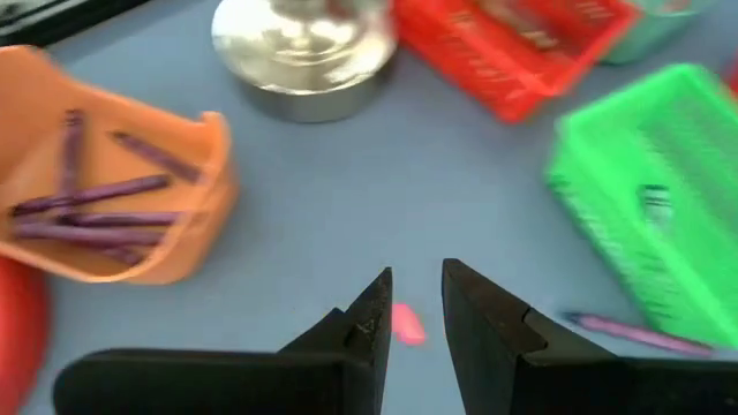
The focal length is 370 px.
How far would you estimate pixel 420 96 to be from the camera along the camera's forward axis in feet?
0.948

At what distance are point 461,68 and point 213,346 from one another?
0.248 meters

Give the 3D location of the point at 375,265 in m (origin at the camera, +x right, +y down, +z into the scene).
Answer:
(0.002, 0.035, 0.238)

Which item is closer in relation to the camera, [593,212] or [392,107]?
[593,212]

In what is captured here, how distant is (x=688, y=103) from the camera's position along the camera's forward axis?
0.813 feet

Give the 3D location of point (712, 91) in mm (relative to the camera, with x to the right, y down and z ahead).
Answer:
(217, -76, 236)

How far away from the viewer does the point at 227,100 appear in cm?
27.7

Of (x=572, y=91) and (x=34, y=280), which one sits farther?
(x=572, y=91)

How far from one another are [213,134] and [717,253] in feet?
1.103

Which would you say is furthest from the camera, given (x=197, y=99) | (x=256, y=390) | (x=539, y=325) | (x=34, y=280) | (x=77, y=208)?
(x=197, y=99)

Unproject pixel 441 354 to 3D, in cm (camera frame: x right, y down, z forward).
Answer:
(4.1, 8.5, 22.1)

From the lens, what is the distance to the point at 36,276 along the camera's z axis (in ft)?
0.705

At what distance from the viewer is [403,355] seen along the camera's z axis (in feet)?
0.719

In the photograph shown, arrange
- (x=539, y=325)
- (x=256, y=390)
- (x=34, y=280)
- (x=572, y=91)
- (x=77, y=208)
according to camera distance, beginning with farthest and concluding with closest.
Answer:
(x=572, y=91) → (x=77, y=208) → (x=34, y=280) → (x=539, y=325) → (x=256, y=390)

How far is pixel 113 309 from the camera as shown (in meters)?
0.219

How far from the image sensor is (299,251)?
0.239 m

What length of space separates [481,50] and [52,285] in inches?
11.97

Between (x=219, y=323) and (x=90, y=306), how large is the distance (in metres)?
0.078

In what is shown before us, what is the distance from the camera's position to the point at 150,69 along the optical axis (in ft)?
0.929

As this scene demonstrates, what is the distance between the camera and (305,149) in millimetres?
266

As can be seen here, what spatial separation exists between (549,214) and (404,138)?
0.115 metres

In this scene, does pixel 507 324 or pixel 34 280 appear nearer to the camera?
pixel 507 324

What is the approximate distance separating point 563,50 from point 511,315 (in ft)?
1.022
